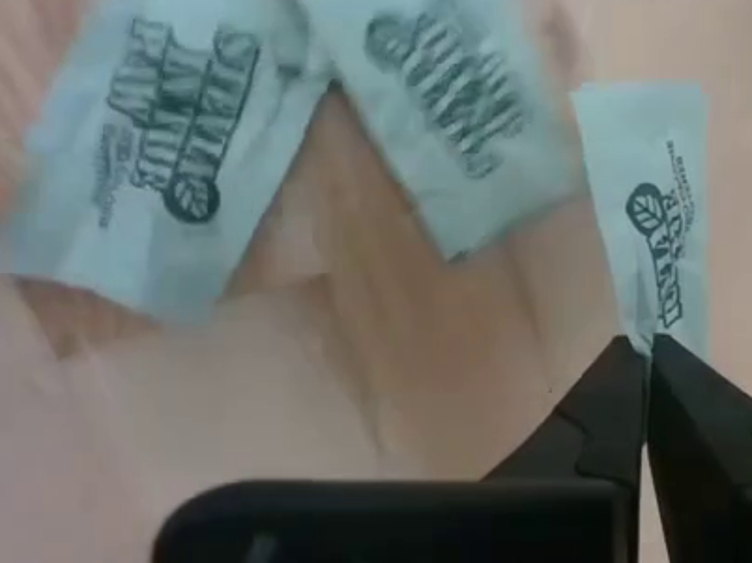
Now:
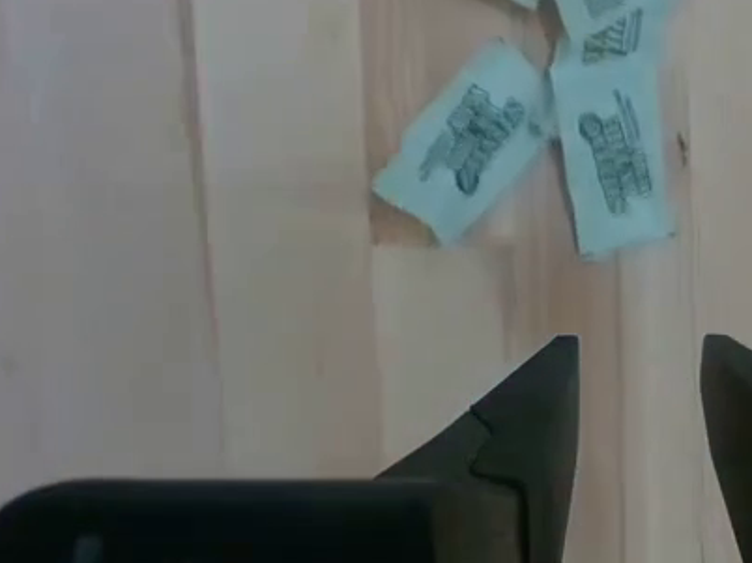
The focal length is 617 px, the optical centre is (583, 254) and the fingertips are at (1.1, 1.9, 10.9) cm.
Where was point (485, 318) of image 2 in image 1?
[320, 400]
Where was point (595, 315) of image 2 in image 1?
[499, 334]
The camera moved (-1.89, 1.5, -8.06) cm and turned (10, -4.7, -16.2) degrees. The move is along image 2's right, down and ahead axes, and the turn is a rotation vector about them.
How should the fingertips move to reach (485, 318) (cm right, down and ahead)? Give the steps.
Match in image 1: (320, 400)
Lens distortion: small
Without the rotation = (320, 400) rotated by (-10, 4.7, 16.2) degrees = (321, 436)
Disparity in x = 321 − 485 = -164 px
Pixels from centre = 321 − 583 = -262 px
Depth = (focal length × move right − pixels from centre × move ahead) ÷ disparity = (617 × (-1.89) − (-262) × (-8.06)) ÷ (-164) = (-1166.13 − 2111.72) ÷ (-164) = -3277.85 ÷ (-164) = 20.0 cm
Right of the camera = (x − centre x) × depth ÷ focal length = (485 − 583) × 20.0 ÷ 617 = -3.2 cm
Down from the camera = (y − centre y) × depth ÷ focal length = (318 − 254) × 20.0 ÷ 617 = 2.1 cm
From the fingertips = (right, down, depth) − fingertips = (-3.2, 2.1, 20.0) − (1.1, 1.9, 10.9) = (-4.3, 0.2, 9.1) cm
If I closed now, would that point be between the fingertips? no
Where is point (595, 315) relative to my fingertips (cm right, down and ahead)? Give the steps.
Match in image 1: (499, 334)
Lens distortion: small
Without the rotation = (499, 334) rotated by (-10, 4.7, 16.2) degrees = (513, 424)
Disparity in y = 424 − 315 = 109 px
Pixels from centre = 424 − 254 = 170 px
Depth = (focal length × move down − pixels from centre × move ahead) ÷ disparity = (617 × 1.5 − 170 × (-8.06)) ÷ 109 = (925.5 − (-1370.2)) ÷ 109 = 2295.7 ÷ 109 = 21.1 cm
Right of the camera = (x − centre x) × depth ÷ focal length = (595 − 583) × 21.1 ÷ 617 = 0.4 cm
Down from the camera = (y − centre y) × depth ÷ focal length = (315 − 254) × 21.1 ÷ 617 = 2.1 cm
From the fingertips = (right, down, depth) − fingertips = (0.4, 2.1, 21.1) − (1.1, 1.9, 10.9) = (-0.7, 0.2, 10.2) cm
If I closed now, would that point be between the fingertips? no
